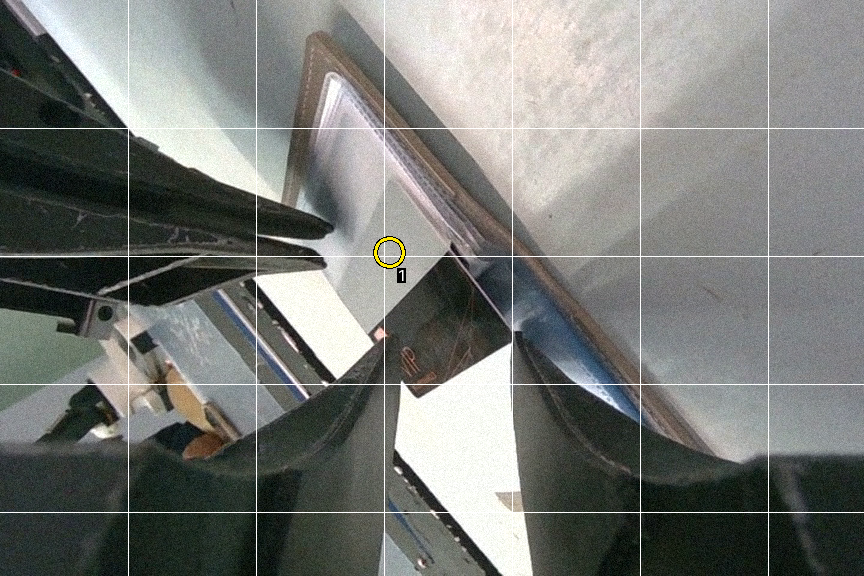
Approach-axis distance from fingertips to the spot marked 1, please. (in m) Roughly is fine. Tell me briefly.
The spot marked 1 is 0.03 m ahead.
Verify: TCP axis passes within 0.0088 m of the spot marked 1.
No
